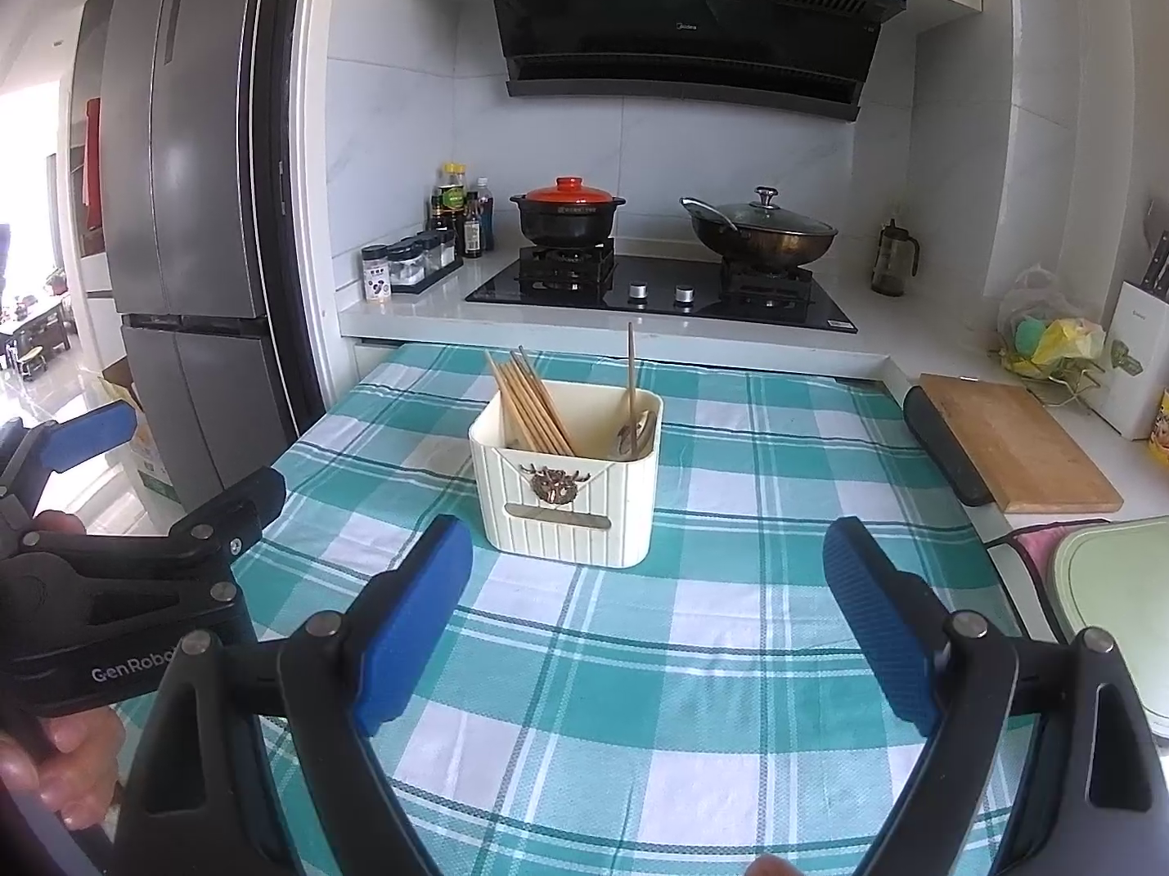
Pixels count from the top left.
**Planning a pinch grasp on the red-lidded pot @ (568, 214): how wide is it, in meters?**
0.205 meters

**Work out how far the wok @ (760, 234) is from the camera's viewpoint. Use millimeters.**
904 millimeters

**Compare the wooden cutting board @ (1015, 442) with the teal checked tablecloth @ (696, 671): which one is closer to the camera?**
the teal checked tablecloth

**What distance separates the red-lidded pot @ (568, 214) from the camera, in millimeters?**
978 millimeters

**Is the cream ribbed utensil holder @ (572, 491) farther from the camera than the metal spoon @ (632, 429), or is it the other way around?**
the metal spoon

